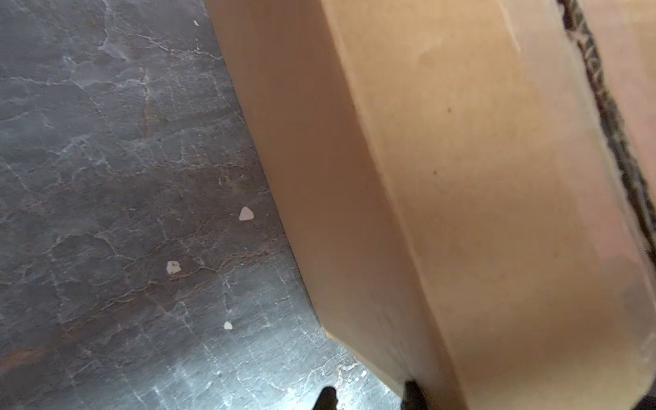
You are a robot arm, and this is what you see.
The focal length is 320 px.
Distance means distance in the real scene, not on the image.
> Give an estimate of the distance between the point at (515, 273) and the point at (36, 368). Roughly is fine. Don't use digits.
Eight inches
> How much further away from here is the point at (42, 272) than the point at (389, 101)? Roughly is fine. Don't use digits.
Four inches
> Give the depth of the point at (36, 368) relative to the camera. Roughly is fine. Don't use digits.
Six inches
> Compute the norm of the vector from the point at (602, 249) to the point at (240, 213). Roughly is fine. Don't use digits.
Seven inches
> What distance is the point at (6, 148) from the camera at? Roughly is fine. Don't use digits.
Seven inches
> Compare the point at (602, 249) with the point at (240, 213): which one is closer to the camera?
The point at (602, 249)
